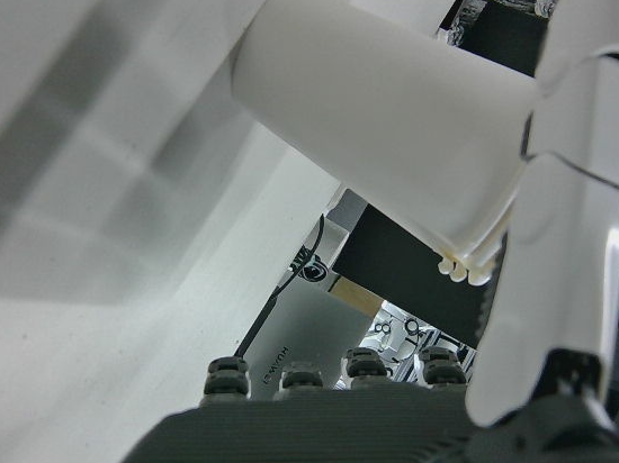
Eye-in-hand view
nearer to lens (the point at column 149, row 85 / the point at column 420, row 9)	point at column 149, row 85
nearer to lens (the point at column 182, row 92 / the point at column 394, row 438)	point at column 394, row 438
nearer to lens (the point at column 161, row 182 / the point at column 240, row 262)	point at column 161, row 182
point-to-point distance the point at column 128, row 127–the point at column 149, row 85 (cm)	1.3
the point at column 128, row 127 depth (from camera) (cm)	15.3
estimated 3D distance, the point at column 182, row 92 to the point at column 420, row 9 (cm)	35.1
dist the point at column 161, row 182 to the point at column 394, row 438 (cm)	13.5
